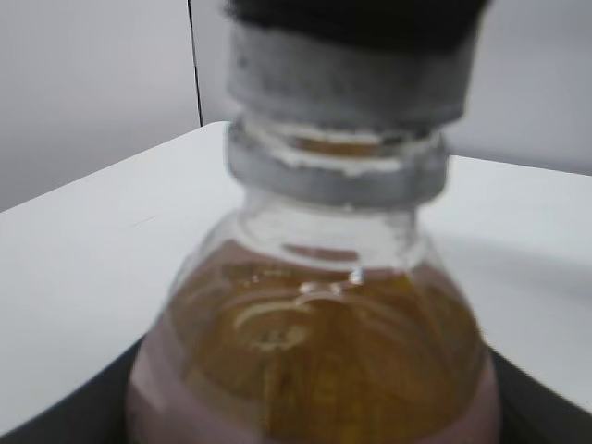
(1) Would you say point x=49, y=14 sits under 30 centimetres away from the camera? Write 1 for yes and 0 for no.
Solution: 0
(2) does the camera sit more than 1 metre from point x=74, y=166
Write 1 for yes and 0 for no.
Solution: 0
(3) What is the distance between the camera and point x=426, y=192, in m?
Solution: 0.502 metres
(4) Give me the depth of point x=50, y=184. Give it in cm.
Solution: 61.0 centimetres
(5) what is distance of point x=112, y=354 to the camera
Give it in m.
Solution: 0.294 metres
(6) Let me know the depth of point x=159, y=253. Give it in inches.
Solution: 15.7 inches
